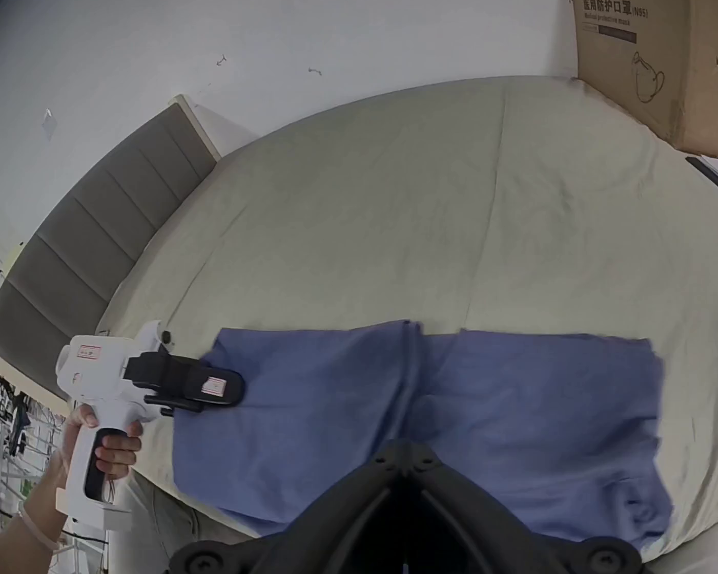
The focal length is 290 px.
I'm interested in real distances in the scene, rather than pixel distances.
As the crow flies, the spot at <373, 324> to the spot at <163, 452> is 0.31 m.
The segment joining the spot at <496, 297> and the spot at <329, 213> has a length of 0.29 m.
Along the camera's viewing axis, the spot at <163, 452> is 0.28 m out.
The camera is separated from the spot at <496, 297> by 0.25 m.
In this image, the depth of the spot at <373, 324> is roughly 0.28 m.
